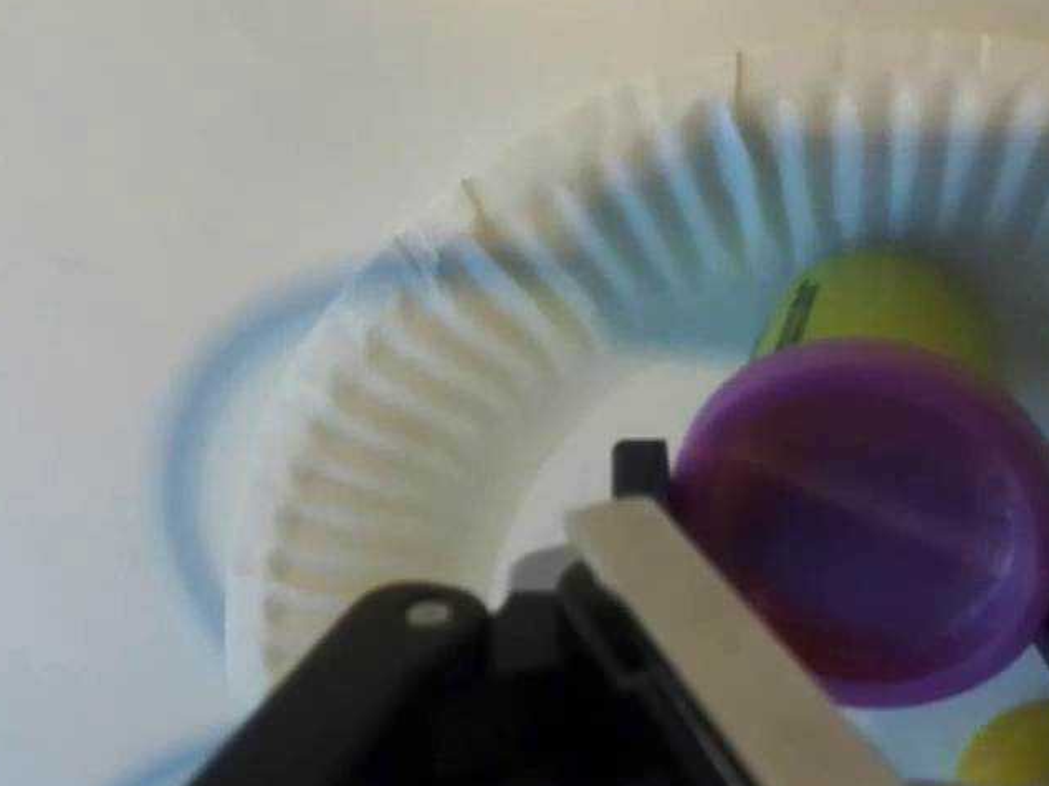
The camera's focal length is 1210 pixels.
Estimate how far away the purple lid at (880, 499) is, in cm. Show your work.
Actual span ~ 4.8 cm
Edges: (756, 360), (1018, 654)
Apparent span = sqrt((1018 - 756)**2 + (654 - 360)**2) = 394 px
Distance = focal length * actual span / apparent span = 1210 * 4.8 / 394 = 14.7 cm
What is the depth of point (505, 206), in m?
0.186
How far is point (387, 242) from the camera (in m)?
0.189
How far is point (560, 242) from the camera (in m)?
0.188
